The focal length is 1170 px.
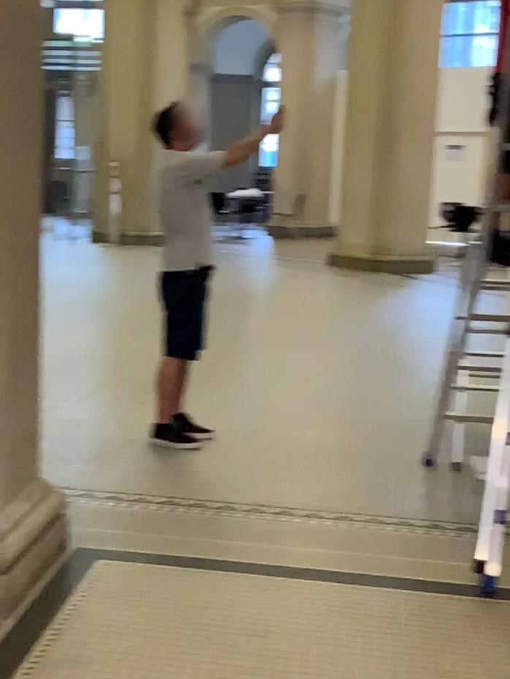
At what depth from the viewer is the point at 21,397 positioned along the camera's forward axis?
13.7ft

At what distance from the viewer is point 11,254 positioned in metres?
3.89

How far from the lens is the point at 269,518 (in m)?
4.78

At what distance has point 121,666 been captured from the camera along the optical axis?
3395 mm

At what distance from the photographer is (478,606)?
4016mm

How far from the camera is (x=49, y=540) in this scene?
408 centimetres

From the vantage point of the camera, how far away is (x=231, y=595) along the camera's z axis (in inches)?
157

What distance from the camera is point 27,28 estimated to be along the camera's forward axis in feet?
12.4
